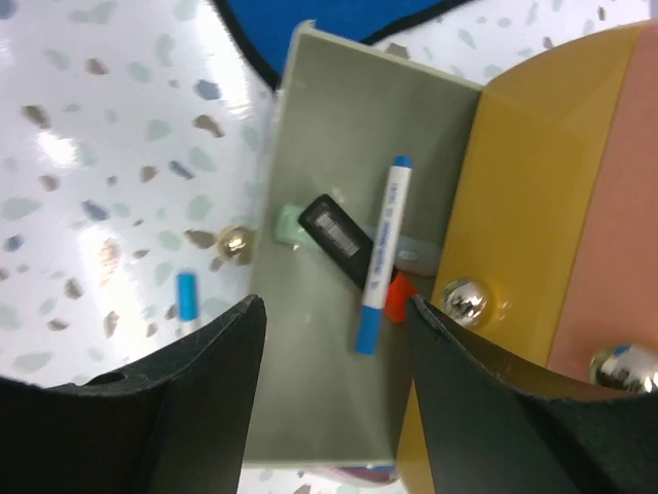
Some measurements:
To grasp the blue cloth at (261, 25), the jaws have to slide left.
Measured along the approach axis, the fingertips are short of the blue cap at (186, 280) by 8 cm.
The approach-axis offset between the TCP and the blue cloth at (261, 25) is 19 cm.
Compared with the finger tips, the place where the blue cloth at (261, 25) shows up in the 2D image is higher.
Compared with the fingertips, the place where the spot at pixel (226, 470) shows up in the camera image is lower.
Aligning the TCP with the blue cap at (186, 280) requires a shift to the left.
